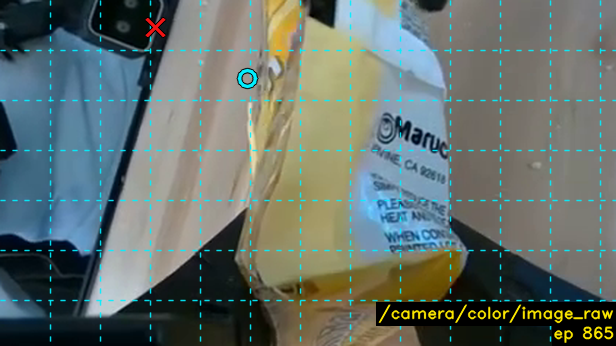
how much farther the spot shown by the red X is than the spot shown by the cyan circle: 82 millimetres
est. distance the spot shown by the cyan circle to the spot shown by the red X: 124 millimetres
